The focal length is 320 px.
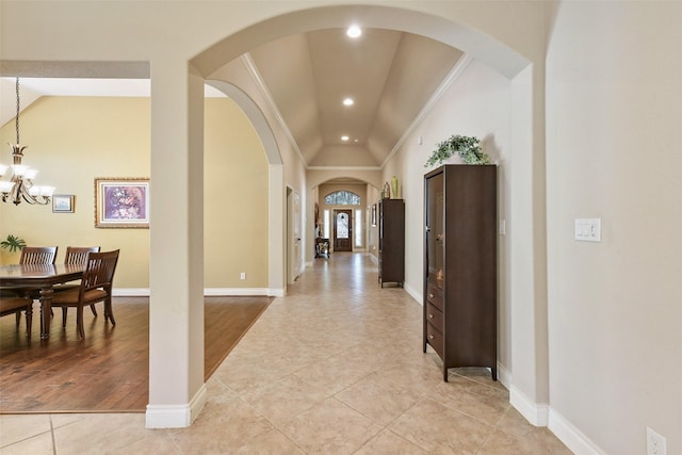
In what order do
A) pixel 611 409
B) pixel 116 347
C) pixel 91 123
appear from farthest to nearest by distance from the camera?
pixel 91 123 → pixel 116 347 → pixel 611 409

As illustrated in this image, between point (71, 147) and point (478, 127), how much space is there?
650 cm

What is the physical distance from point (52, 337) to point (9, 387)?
1.28 metres

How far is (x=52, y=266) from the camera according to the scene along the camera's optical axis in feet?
12.9

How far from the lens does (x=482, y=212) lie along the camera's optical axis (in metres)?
2.52

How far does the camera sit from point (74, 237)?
18.1 feet

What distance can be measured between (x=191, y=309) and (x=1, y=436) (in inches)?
50.4

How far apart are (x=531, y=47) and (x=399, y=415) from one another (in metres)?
2.49

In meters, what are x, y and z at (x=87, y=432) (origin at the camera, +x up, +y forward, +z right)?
(-1.23, 1.90, -1.52)

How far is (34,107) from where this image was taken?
5.40 m

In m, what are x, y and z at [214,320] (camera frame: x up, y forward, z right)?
(-1.22, 4.17, -1.66)

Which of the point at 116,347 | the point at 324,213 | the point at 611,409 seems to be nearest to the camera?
the point at 611,409

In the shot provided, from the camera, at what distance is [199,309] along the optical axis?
7.01ft

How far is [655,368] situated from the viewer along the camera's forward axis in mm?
1293

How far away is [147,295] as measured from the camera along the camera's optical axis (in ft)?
18.5

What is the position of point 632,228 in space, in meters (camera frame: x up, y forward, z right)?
(0.00, 1.40, 1.29)

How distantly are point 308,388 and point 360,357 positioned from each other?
0.71 meters

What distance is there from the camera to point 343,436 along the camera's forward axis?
6.06ft

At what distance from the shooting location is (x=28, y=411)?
6.88ft

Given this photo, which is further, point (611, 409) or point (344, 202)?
point (344, 202)

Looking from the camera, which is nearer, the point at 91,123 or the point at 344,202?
the point at 91,123

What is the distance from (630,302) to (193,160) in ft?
8.00

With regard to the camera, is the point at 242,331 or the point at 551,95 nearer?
the point at 551,95
